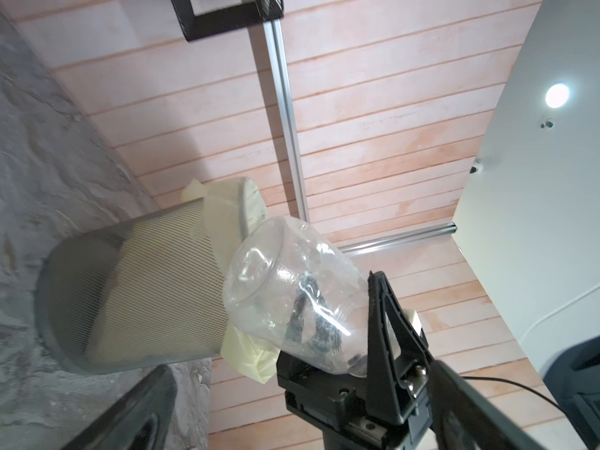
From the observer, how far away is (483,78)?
615 millimetres

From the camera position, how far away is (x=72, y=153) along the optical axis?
0.423m

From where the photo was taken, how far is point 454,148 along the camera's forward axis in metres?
0.750

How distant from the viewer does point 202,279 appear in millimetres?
299

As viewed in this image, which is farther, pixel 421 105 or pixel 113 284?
pixel 421 105

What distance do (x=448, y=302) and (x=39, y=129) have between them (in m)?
1.066

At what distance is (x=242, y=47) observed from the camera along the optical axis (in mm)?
477

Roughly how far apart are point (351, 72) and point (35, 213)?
0.590 m

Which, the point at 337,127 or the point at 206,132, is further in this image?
the point at 337,127

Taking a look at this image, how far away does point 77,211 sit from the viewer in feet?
1.333

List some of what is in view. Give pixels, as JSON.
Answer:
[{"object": "clear plastic cylindrical jar", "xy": [280, 296]}, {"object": "grey mesh bin", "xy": [124, 296]}]

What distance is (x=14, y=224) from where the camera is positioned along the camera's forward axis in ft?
1.028

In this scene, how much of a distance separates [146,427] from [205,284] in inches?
9.02

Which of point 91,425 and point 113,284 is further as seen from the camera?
point 113,284

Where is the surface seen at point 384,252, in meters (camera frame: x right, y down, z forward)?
(0.330, 0.103, 0.972)

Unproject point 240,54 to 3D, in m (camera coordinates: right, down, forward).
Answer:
(-0.112, -0.301, 0.485)

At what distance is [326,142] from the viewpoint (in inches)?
26.19

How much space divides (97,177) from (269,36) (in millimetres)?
386
